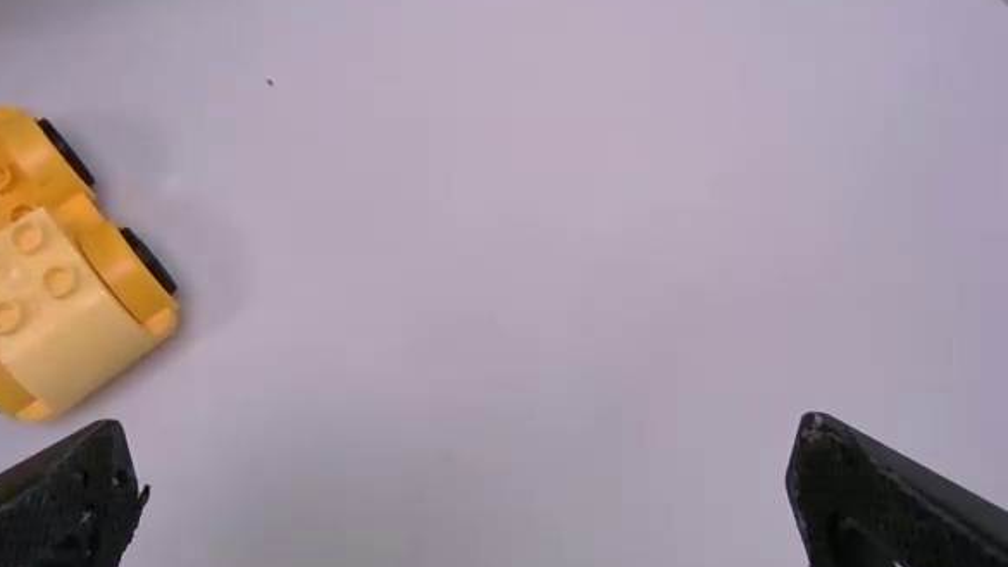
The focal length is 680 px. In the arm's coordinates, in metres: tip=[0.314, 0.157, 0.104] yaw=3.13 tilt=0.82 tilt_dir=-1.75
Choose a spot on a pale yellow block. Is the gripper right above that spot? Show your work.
Pale yellow block: at (26, 286)
Going straight down, the gripper lands at: (388, 458)
Gap right in the picture ≈ -0.106 m
Gap up in the picture ≈ 0.045 m
Picture right, in the arm's axes = (cos(yaw), sin(yaw)) = (cos(3.13), sin(3.13)) = (-1.000, 0.012)
Picture up, in the arm's axes = (-sin(yaw), cos(yaw)) = (-0.012, -1.000)
Move = gap right * picture right + gap up * picture up = -0.106 * (-1.000, 0.012) + 0.045 * (-0.012, -1.000) = (0.105, -0.046) m
Goal = tip + move = (0.314, 0.157) + (0.105, -0.046) = (0.419, 0.111) m
Length of the move = sqrt(0.105^2 + (-0.046)^2) = 0.115 m
Lined up (within 0.02 m)? 0.115 >= 0.02, so no
